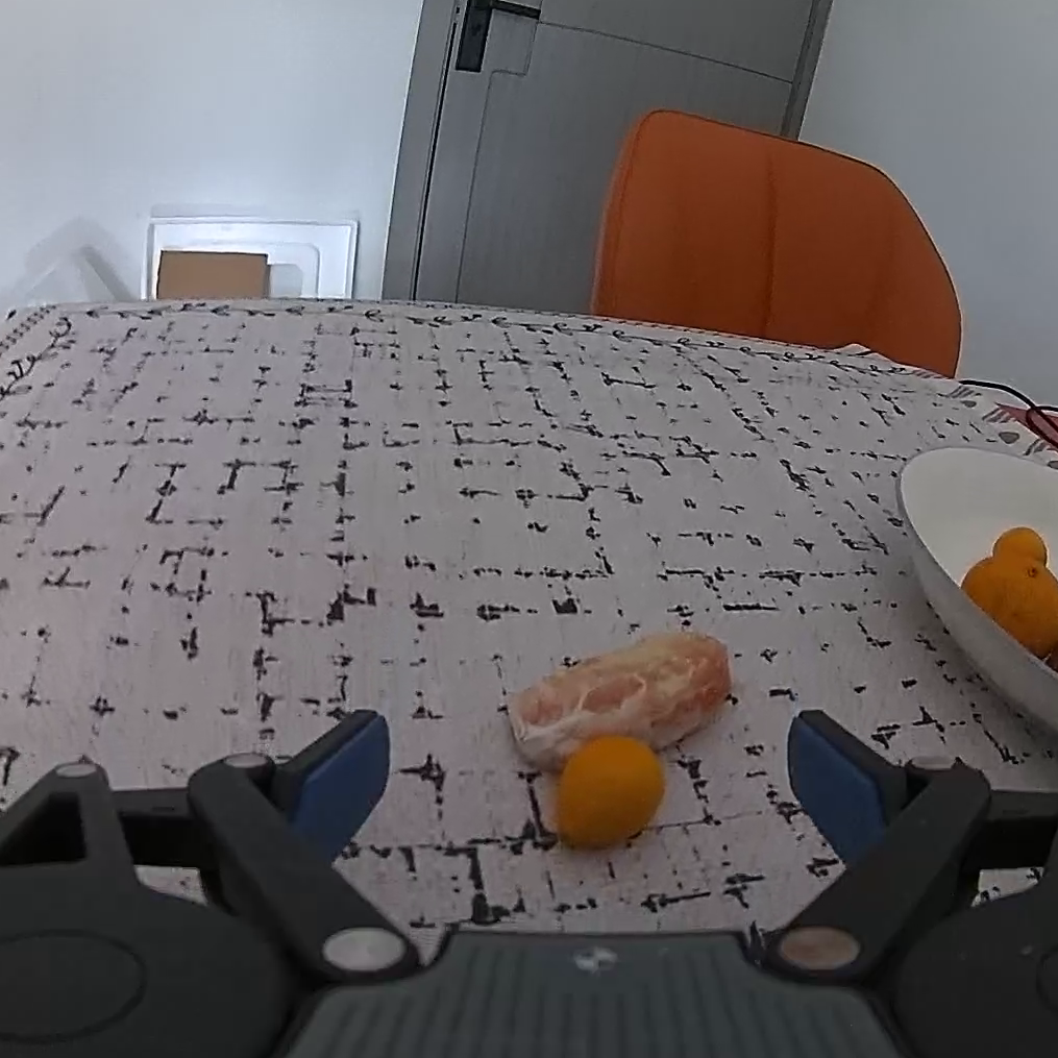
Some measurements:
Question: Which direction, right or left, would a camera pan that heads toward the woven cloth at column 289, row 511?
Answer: left

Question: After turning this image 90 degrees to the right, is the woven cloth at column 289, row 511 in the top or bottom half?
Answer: top

